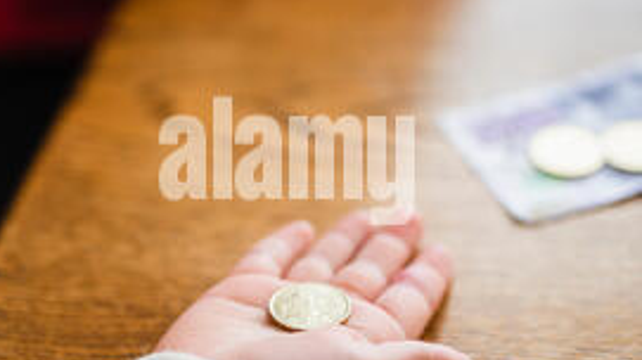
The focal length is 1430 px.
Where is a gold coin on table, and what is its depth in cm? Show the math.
Position in the image: (309, 306)
Opposite edges: (271, 306), (349, 304)
Apparent span = √((349 - 271)² + (306 - 304)²) = 78 px
Actual span ≈ 2.4 cm
Depth = focal length × actual span / apparent span = 1430 × 2.4 / 78 = 44.0 cm
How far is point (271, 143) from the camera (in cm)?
52.9
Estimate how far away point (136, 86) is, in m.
0.569
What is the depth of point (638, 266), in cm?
46.4
